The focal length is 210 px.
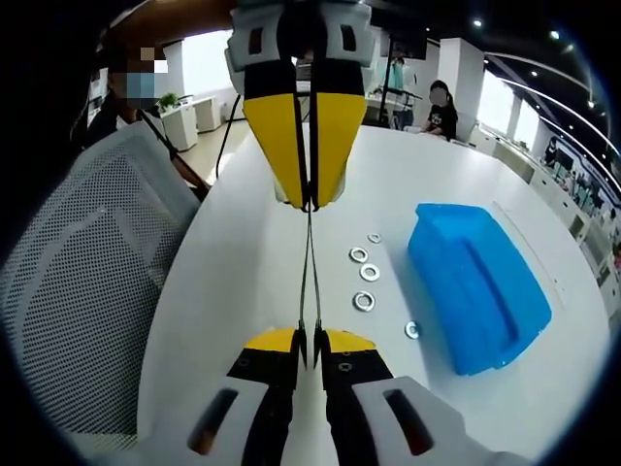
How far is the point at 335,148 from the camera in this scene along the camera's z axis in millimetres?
71

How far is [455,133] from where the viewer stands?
1611 mm

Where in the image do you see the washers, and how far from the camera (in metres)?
[364, 302], 0.166 metres

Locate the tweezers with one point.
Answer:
[315, 278]

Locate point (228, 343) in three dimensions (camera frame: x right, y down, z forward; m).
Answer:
(-0.065, 0.082, 0.133)

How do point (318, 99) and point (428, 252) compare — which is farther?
point (428, 252)

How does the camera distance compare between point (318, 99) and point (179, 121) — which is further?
point (179, 121)

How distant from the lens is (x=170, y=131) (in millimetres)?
2366

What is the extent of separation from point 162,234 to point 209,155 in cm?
271.3

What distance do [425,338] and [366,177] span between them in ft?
0.884

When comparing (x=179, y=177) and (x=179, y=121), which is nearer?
(x=179, y=177)

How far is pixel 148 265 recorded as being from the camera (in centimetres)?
17.9

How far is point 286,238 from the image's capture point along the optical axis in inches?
8.62

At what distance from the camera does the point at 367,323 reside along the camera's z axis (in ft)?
0.496

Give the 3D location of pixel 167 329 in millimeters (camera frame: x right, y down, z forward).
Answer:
(-126, 80, 132)

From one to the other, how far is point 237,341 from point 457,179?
0.504 m

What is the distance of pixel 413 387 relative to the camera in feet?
0.161

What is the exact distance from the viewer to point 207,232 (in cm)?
22.1

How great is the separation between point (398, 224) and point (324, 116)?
0.205 metres
